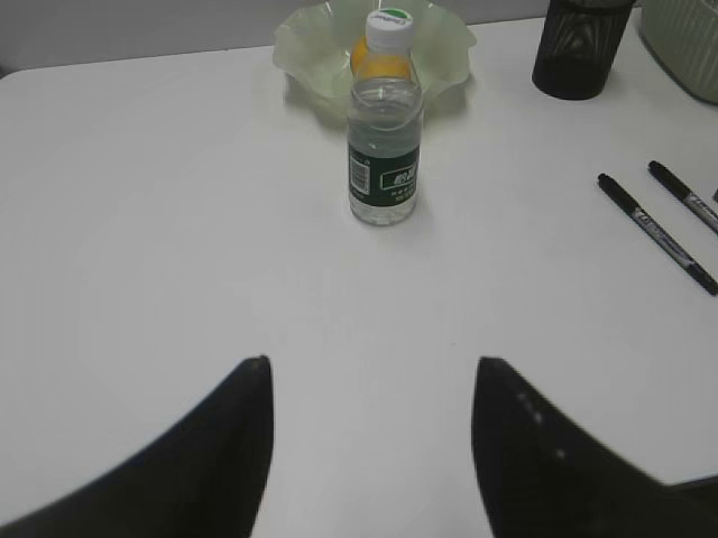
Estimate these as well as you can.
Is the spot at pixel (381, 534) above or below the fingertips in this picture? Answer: The spot at pixel (381, 534) appears below the fingertips in the picture.
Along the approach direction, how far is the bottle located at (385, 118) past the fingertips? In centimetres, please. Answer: Still 30.4 centimetres.
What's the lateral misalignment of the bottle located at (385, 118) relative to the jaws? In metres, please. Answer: Something like 0.014 metres right.
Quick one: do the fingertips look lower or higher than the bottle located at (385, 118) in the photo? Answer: In the photo, the fingertips appear lower than the bottle located at (385, 118).
